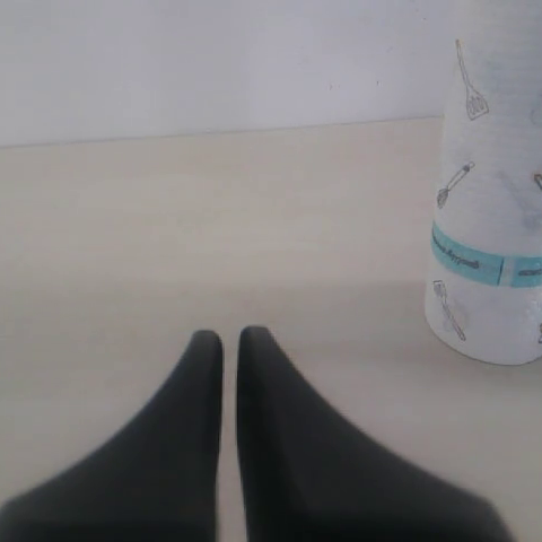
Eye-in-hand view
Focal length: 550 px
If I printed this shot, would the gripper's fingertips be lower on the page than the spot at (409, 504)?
no
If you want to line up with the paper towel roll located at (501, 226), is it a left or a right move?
right
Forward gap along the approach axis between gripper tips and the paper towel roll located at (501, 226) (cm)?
17.8
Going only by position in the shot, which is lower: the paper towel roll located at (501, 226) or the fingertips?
the fingertips
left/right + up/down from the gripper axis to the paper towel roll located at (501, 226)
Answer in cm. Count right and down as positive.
(14.1, 2.2)
